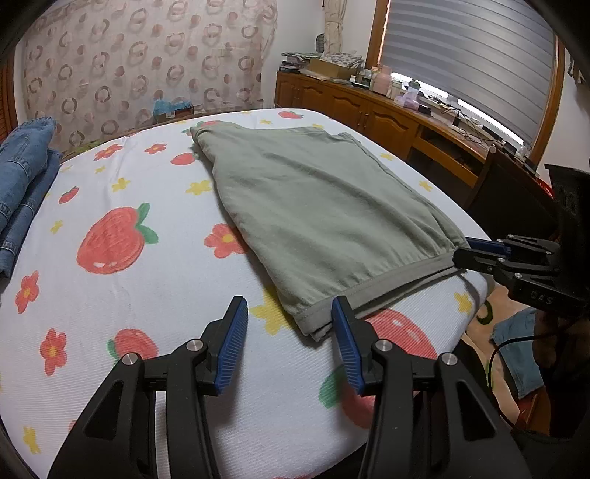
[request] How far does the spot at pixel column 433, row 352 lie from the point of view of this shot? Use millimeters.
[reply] 119 mm
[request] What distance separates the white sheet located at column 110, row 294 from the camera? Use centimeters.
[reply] 11.6 cm
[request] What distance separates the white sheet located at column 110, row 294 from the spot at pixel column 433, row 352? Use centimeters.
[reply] 21.9 cm
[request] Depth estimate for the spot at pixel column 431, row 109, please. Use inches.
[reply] 44.5 in
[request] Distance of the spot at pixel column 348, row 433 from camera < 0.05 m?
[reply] no
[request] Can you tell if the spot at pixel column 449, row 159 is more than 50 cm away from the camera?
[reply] yes
